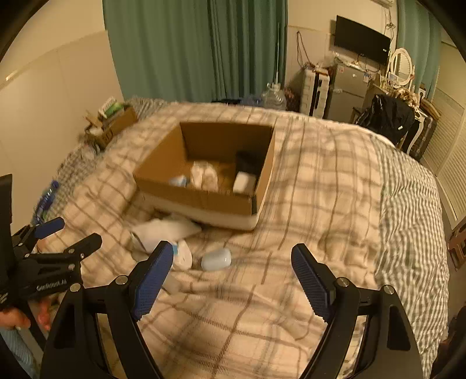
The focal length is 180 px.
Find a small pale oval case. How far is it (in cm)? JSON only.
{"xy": [217, 259], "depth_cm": 27.4}
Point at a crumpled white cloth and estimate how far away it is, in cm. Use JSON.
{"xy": [204, 175], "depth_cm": 36.5}
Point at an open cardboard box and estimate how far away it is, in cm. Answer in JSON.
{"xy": [204, 198], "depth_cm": 26.8}
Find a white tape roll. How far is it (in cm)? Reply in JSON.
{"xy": [183, 256], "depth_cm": 28.0}
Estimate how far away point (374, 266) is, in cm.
24.0
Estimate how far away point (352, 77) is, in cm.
121.1
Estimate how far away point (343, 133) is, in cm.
43.1
